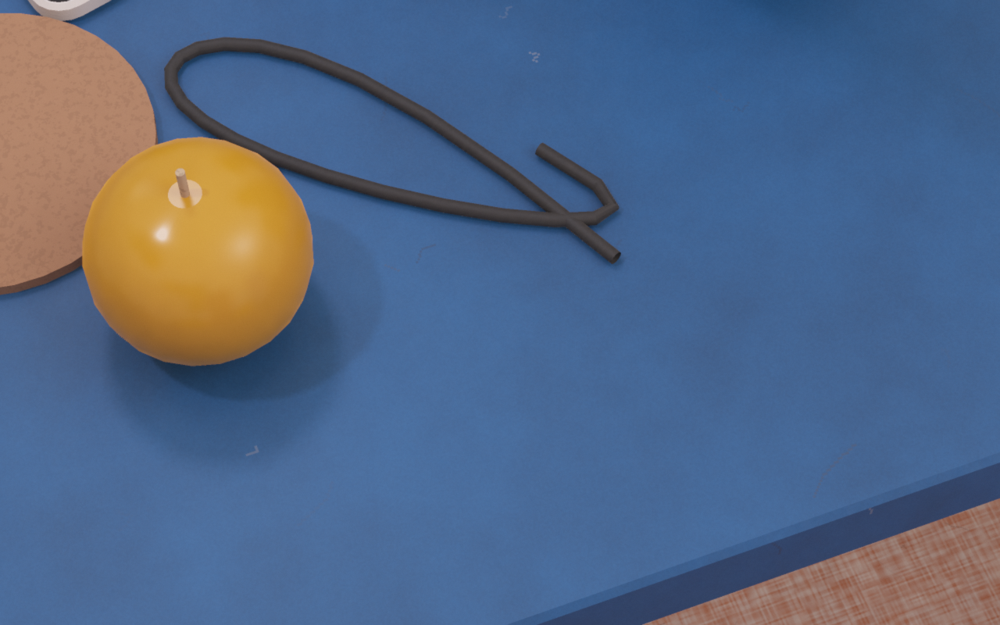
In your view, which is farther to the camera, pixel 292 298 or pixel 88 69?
pixel 88 69

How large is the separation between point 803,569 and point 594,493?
3.270 ft

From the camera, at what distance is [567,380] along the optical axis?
2.103 ft

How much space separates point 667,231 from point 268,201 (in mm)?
122

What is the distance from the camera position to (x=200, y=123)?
0.68 metres

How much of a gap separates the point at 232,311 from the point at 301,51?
0.12 m

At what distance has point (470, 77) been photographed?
693mm

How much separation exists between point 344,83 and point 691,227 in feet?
0.37

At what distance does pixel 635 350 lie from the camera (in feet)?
2.12

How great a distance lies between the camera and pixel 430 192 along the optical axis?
2.208 feet

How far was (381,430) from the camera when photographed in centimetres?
63.4

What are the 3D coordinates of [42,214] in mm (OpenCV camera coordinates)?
(-131, -28, 666)

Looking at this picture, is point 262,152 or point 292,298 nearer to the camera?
point 292,298

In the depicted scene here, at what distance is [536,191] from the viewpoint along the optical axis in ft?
2.19

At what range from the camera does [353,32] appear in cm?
70.2

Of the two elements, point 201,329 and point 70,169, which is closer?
point 201,329

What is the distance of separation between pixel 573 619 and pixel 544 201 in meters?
0.12

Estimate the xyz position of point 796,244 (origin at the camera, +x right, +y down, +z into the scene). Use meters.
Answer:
(0.085, -0.019, 0.663)

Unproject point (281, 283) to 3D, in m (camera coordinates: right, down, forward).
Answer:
(-0.058, -0.008, 0.612)

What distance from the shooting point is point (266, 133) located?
0.68m

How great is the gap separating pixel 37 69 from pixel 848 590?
39.59 inches
